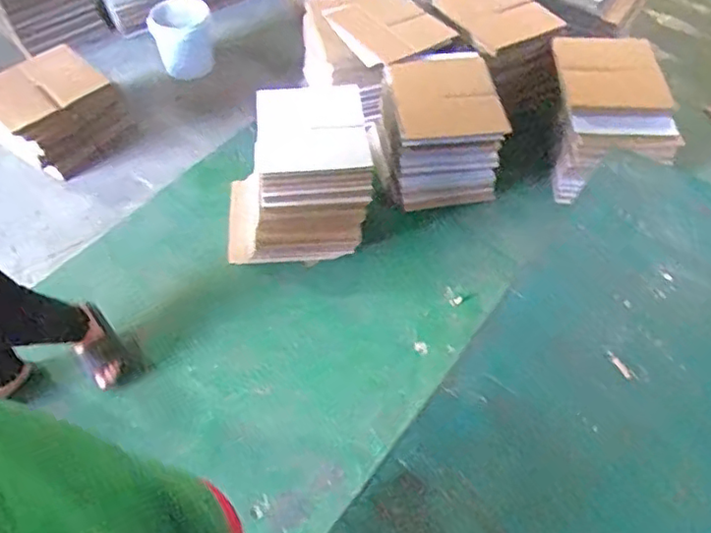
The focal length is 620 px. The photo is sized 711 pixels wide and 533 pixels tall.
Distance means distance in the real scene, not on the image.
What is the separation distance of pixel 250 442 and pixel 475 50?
1.30 metres

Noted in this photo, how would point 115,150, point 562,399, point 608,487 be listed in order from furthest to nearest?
point 115,150, point 562,399, point 608,487

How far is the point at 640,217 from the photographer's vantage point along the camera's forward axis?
83.7cm

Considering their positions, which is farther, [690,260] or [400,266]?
[400,266]

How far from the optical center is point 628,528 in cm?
60.3

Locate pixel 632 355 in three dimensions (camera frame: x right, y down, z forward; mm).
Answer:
(327, 105, 745)

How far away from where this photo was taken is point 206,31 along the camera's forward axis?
241.7 centimetres

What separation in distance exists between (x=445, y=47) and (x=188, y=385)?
1.24m

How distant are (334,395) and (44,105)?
3.796 feet

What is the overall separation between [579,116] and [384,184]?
0.58m

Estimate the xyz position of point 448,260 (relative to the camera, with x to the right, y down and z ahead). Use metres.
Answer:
(0.267, -0.018, 1.790)

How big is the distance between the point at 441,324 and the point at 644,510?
1073 mm

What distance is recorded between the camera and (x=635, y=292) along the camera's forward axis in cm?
78.4

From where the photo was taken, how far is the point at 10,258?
5.685 feet

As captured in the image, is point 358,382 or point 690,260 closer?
point 690,260

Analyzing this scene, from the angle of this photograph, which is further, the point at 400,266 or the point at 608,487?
the point at 400,266

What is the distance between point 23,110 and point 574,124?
158.8 centimetres

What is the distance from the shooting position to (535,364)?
28.75 inches

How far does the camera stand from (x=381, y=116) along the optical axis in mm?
1923

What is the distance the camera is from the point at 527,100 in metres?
2.04

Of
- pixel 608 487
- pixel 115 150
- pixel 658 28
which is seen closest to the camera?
pixel 608 487

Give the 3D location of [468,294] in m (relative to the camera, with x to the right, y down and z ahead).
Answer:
(0.312, 0.078, 1.730)

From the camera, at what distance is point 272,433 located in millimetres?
1581
